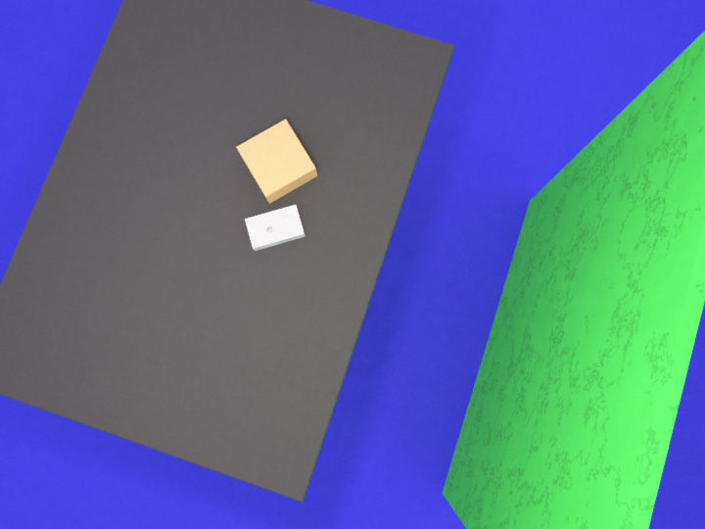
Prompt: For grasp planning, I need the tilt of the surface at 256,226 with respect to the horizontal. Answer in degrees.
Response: about 0°

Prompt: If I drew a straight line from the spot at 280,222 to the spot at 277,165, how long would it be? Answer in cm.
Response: about 9.3 centimeters

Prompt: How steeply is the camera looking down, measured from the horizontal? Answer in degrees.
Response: about 81°

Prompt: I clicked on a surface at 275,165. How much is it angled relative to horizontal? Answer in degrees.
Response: about 0°

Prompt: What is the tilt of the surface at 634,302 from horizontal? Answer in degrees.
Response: about 90°

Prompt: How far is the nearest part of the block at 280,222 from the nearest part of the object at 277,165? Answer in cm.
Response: about 2.0 centimeters

